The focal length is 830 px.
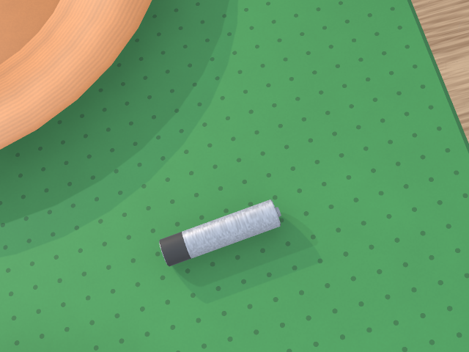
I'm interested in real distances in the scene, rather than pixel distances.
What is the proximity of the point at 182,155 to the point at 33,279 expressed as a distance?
7.4cm

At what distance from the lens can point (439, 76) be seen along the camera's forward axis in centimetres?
32.3

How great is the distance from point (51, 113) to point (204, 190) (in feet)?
0.217

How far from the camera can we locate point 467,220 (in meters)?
0.298

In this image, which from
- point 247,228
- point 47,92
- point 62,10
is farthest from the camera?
point 62,10

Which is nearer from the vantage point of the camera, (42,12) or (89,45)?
(89,45)

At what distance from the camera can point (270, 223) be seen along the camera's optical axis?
299mm

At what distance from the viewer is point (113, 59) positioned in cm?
32.5

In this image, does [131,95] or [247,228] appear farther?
[131,95]

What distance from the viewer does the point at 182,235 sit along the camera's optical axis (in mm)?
300

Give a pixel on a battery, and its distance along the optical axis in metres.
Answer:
(220,232), 0.298 metres

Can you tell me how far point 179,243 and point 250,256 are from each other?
2.7 centimetres

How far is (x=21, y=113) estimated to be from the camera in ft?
1.063

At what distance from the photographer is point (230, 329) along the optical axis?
293 millimetres

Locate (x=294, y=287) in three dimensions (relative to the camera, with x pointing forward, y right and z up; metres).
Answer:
(0.296, 0.021, -0.040)

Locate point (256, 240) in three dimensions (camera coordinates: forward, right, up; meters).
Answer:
(0.306, 0.008, -0.024)

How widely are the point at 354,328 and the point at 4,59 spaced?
18.4 cm

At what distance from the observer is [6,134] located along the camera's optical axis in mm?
319
